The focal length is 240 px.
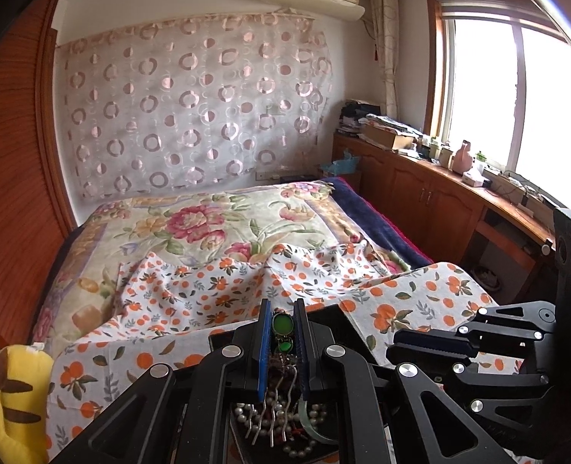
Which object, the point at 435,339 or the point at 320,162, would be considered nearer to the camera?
the point at 435,339

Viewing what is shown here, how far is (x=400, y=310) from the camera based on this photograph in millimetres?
280

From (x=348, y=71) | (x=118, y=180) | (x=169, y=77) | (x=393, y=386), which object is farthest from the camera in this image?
(x=348, y=71)

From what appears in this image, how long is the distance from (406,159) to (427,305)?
4.578 feet

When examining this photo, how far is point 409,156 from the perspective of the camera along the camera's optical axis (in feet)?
4.609

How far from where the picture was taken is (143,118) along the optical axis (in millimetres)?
1423

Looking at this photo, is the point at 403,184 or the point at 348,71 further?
the point at 348,71

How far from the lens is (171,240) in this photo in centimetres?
86.1

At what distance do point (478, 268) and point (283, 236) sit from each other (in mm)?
1381

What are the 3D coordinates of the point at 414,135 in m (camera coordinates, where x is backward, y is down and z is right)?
(-1.477, -0.748, 0.967)

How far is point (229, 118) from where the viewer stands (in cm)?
169.9

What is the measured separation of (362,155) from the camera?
1786mm

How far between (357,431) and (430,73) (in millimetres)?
2156

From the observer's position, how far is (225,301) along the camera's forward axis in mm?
624

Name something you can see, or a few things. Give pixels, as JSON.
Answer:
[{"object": "pale green bangle", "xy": [307, 424]}]

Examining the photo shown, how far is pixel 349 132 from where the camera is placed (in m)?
1.949

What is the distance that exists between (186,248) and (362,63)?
2.248 meters

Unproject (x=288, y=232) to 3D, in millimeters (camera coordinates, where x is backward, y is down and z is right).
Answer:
(-939, 2, 14)
